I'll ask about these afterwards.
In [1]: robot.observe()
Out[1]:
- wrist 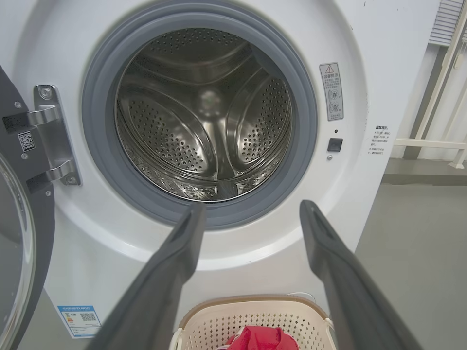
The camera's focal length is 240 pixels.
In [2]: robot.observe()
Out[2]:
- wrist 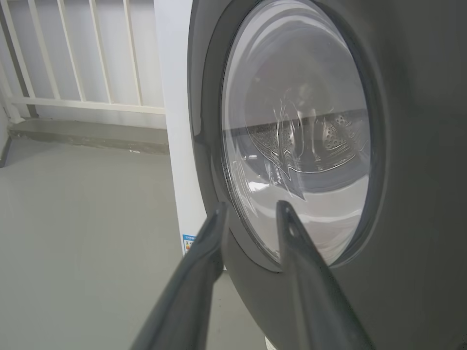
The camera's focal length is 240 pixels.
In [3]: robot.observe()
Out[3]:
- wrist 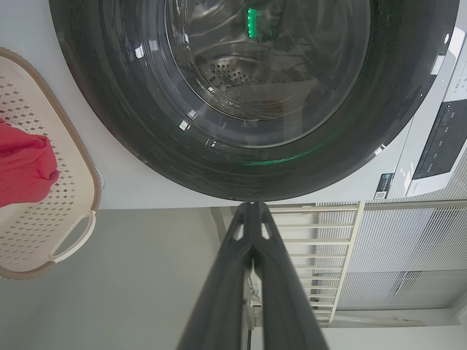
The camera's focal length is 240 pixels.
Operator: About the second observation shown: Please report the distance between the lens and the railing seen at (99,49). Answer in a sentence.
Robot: The railing seen at (99,49) lies at roughly 109.9 centimeters from the camera.
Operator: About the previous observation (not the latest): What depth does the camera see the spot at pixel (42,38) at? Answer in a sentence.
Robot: In camera coordinates, the spot at pixel (42,38) has a depth of 113.7 centimeters.
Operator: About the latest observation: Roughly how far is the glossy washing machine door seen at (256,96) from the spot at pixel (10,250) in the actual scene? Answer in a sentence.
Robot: Measured point to point, the glossy washing machine door seen at (256,96) and the spot at pixel (10,250) are 43.2 centimeters apart.
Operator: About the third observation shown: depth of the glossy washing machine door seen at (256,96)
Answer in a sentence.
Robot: The distance from the camera to the glossy washing machine door seen at (256,96) is 36.7 centimeters.
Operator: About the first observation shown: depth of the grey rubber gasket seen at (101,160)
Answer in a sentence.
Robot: The z-distance from the camera to the grey rubber gasket seen at (101,160) is 33.6 centimeters.
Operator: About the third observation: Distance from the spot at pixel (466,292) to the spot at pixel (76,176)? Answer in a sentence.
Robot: In the real scene, the spot at pixel (76,176) and the spot at pixel (466,292) are separated by 298.5 centimeters, point to point.
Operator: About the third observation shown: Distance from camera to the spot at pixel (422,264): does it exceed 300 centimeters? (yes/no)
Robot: No
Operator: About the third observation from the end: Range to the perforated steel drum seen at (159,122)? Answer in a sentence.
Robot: From the lens, the perforated steel drum seen at (159,122) is about 58.6 centimeters away.
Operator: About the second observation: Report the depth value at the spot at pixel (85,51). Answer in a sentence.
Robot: By my estimate, the spot at pixel (85,51) is 113.4 centimeters from the camera.
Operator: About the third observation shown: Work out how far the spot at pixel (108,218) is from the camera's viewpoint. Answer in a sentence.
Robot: From where the picture was taken, the spot at pixel (108,218) is about 65.8 centimeters away.
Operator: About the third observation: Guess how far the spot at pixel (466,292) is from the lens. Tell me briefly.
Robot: The spot at pixel (466,292) sits 191.0 centimeters from the camera.
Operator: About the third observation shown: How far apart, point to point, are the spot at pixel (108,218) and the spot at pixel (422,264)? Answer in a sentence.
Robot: Between the spot at pixel (108,218) and the spot at pixel (422,264), the distance is 222.0 centimeters.
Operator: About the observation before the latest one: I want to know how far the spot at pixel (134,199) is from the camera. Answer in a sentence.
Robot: Relative to the camera, the spot at pixel (134,199) sits at a depth of 91.7 centimeters.
